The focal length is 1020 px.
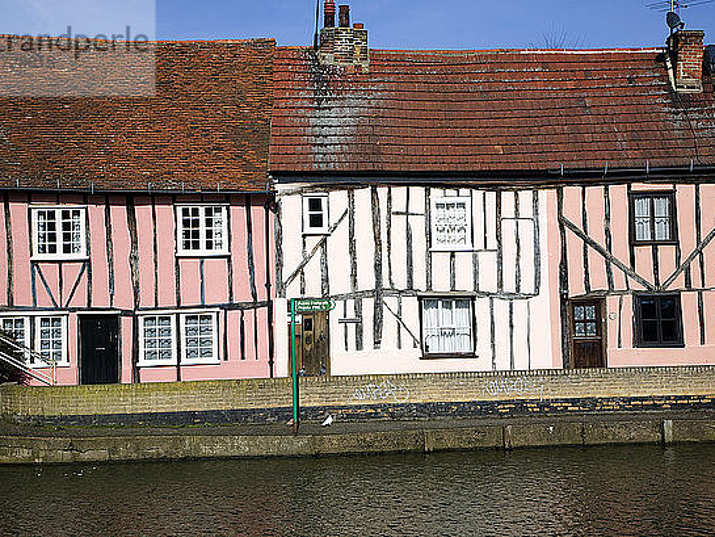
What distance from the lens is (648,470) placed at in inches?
651

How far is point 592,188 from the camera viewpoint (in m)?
24.3

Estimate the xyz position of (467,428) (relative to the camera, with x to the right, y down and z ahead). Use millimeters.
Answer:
(2022, 2938, 18668)

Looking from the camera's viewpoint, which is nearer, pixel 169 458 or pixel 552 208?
pixel 169 458

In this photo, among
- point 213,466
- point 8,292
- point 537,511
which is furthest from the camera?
point 8,292

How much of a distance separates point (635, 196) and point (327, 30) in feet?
29.4

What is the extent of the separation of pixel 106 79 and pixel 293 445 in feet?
41.8

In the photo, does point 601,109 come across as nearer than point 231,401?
No

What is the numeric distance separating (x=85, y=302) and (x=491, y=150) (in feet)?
33.7

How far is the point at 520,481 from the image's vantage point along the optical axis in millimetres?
15851

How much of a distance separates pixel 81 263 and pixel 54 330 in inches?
65.4

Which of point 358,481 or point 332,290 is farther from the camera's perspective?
point 332,290

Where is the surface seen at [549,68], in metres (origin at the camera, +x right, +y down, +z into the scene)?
(5.07, -5.28, 26.94)

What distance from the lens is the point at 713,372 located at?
20.8 metres

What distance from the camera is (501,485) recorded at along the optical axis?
1558cm

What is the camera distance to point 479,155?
2460cm

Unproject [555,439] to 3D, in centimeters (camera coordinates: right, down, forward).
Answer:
(367, 316, 1885)

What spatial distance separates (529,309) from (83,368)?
34.5 feet

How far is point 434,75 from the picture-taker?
1050 inches

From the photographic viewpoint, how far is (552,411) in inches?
814

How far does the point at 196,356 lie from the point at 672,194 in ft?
39.3

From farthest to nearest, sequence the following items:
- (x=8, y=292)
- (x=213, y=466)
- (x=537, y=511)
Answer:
(x=8, y=292), (x=213, y=466), (x=537, y=511)

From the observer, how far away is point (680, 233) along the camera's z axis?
2430cm
